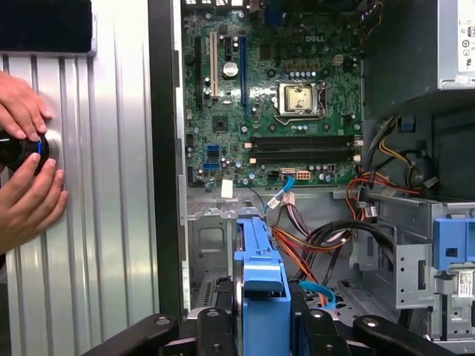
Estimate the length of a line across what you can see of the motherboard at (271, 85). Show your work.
Actual size: about 21.9 cm
Edges: (271, 26), (273, 184)
Apparent size = sqrt((273 - 271)^2 + (184 - 26)^2) = 158 px
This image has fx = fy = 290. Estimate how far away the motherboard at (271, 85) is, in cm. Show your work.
Depth = focal length * actual size / apparent size = 290 * 21.9 / 158 = 40.2 cm
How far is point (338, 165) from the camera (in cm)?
41.1
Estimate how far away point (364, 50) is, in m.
0.41
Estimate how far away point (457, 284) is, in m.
0.27
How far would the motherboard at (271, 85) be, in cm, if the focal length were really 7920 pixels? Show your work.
Depth = focal length * actual size / apparent size = 7920 * 21.9 / 158 = 1097.8 cm
